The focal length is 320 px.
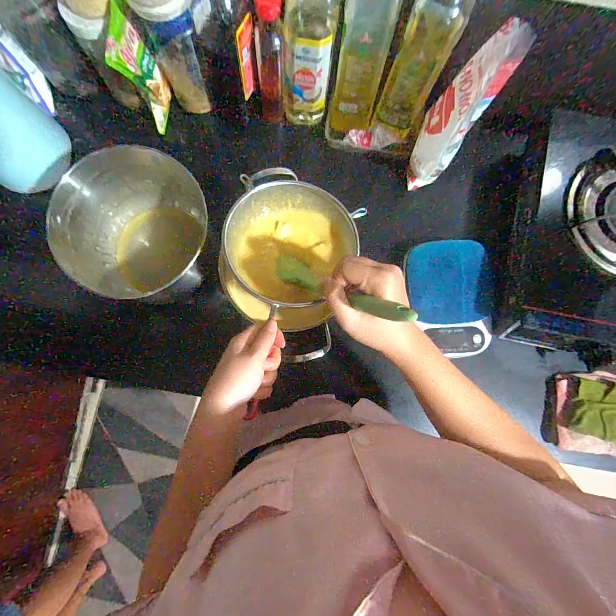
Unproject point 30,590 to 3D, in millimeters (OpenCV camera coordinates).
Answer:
(-798, 810, 800)

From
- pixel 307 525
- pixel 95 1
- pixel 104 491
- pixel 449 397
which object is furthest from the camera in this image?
pixel 104 491

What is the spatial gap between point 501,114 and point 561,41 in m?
0.10

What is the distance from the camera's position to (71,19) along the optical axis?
47.0 centimetres

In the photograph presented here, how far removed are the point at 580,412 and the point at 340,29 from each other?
2.302 ft

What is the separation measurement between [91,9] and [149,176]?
21.9 cm

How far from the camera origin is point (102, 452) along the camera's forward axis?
1.26 metres

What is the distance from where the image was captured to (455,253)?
58.2 centimetres

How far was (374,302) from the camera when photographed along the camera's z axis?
0.32m

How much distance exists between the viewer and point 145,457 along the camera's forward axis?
1.28 metres

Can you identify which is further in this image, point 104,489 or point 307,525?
point 104,489

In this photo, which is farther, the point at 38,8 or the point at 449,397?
the point at 38,8

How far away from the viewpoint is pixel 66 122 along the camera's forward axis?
23.28 inches

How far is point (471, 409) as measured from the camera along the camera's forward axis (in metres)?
0.34

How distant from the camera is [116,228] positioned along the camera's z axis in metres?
0.55

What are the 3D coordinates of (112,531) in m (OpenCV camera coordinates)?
(-0.812, 0.928, 1.192)

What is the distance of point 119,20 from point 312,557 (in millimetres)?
681

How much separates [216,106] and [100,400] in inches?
48.52

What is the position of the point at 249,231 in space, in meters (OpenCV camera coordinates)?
(-0.084, -0.105, 0.446)

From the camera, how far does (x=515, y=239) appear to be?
0.55m

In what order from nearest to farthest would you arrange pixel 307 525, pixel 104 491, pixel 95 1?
pixel 307 525
pixel 95 1
pixel 104 491

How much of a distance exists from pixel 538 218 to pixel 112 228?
2.336 ft

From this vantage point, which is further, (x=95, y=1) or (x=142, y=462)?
(x=142, y=462)
